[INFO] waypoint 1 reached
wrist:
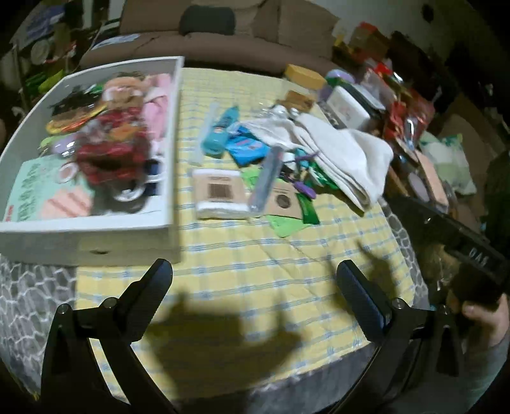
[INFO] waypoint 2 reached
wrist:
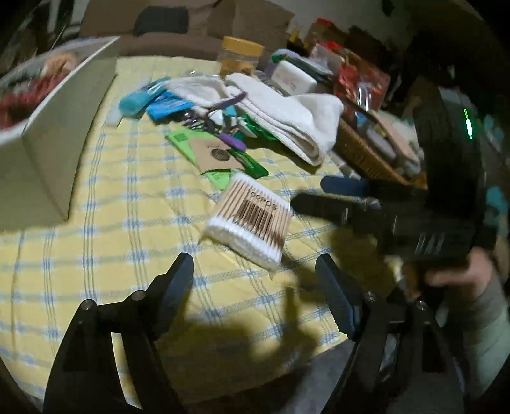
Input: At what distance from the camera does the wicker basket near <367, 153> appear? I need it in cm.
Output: 29.0 cm
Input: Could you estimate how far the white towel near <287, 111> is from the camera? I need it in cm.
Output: 31.4 cm
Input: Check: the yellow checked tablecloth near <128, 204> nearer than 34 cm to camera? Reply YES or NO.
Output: YES
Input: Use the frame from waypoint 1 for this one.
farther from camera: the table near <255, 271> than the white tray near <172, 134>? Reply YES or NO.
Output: YES
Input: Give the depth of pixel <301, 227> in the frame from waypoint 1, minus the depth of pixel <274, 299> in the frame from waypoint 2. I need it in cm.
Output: 13.0 cm
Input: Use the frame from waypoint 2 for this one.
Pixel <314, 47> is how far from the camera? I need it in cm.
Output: 48.1 cm
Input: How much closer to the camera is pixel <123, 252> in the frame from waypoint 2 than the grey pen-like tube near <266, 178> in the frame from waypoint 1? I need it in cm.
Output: 16.4 cm
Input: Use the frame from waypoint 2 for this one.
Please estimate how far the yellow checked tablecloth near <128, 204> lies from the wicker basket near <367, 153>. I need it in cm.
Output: 35.1 cm
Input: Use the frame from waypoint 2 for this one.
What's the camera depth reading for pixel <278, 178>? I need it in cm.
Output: 25.2 cm
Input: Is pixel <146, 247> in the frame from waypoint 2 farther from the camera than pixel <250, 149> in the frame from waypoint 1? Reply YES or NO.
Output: NO
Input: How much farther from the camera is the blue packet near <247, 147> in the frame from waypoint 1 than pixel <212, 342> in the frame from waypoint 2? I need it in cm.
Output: 21.3 cm
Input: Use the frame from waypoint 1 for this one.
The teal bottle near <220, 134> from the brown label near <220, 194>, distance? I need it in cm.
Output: 11.4 cm
